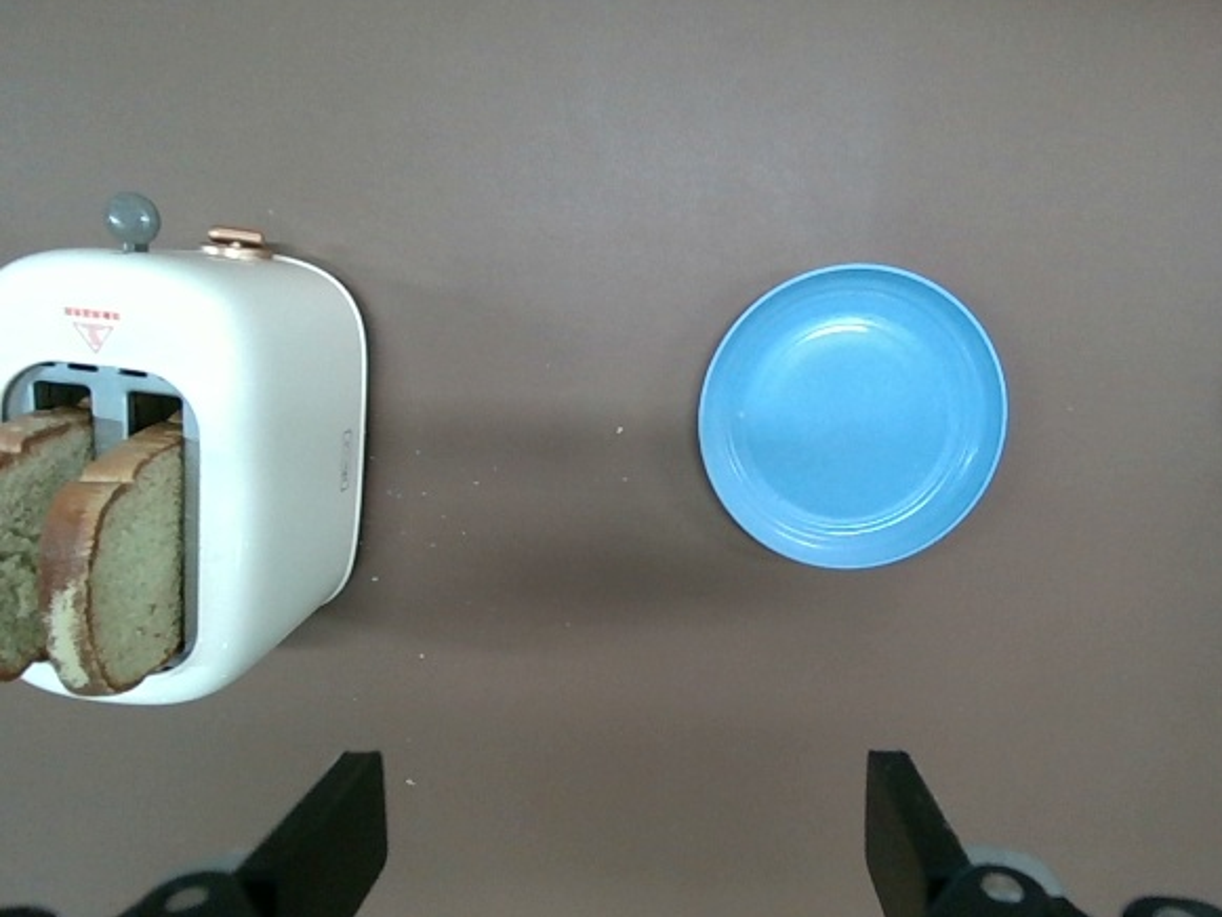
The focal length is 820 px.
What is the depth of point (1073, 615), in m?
0.581
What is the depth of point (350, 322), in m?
0.497
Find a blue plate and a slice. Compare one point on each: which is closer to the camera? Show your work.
Blue plate: at (852, 396), depth ≈ 53.8 cm
Slice: at (110, 564), depth ≈ 33.3 cm
Compare the depths: 33.3 < 53.8
Answer: slice
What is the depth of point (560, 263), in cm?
52.1
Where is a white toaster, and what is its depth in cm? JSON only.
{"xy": [232, 333], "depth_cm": 37.5}
